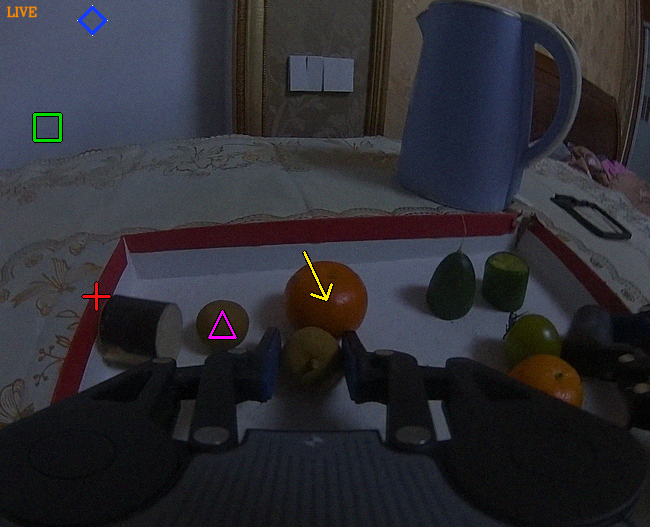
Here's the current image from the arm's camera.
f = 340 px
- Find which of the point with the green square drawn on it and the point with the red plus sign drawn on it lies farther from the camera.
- the point with the green square drawn on it
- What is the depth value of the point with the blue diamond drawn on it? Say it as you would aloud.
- fifty centimetres
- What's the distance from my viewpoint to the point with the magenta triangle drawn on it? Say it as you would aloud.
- sixteen centimetres
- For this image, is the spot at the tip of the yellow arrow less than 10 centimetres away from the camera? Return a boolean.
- false
